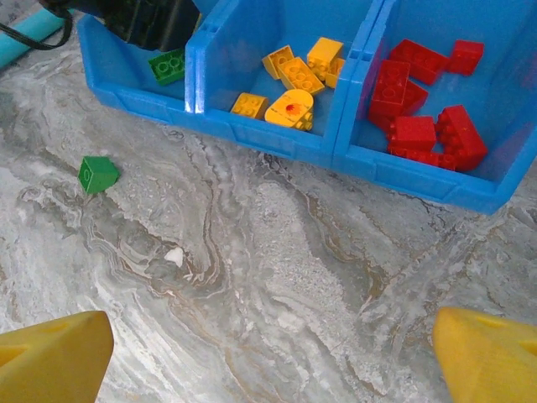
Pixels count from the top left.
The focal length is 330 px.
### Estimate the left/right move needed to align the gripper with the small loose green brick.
left 190 mm

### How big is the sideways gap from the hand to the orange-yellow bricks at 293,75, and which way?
right 30 mm

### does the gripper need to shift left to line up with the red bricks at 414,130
no

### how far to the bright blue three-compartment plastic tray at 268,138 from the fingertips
about 262 mm

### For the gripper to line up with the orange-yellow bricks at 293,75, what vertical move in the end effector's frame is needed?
up 40 mm

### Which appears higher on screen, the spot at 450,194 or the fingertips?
the spot at 450,194

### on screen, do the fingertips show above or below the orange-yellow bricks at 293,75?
below

